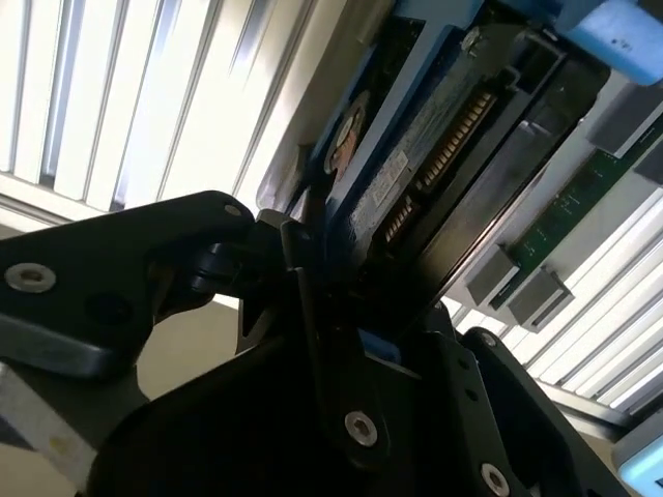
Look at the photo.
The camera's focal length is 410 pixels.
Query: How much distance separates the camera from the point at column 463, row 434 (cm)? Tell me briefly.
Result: Looks like 7.1 cm.
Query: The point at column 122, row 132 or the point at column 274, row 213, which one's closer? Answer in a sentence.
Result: The closer one is the point at column 274, row 213.
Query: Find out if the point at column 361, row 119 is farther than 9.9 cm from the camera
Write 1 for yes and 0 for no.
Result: 1
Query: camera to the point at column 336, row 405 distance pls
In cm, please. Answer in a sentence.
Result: I'd say 6.5 cm.
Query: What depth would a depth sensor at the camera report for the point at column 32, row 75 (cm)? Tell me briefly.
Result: 20.8 cm or so.
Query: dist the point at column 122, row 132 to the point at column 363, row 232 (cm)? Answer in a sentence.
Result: They're about 17.8 cm apart.
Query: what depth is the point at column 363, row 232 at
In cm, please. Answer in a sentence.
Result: The point at column 363, row 232 sits about 11.1 cm away.
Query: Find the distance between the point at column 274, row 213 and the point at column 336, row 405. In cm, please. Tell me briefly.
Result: Just about 6.8 cm.
